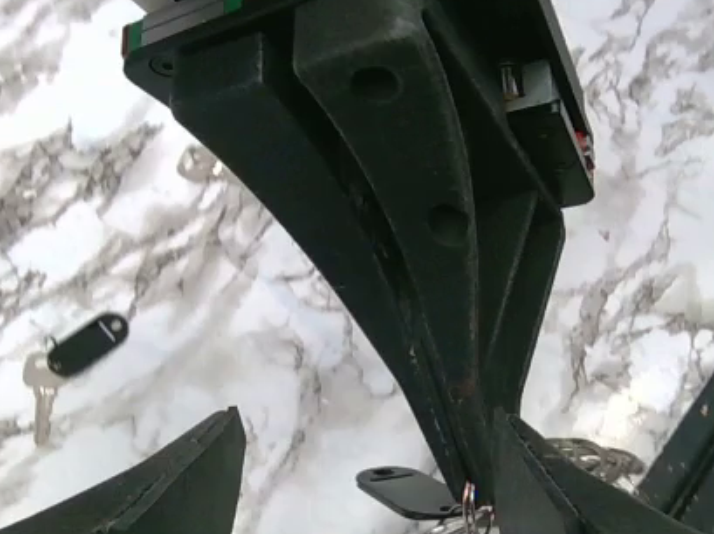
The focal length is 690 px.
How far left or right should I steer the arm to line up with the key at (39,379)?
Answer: left 195 mm
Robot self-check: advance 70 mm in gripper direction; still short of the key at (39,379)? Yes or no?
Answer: yes
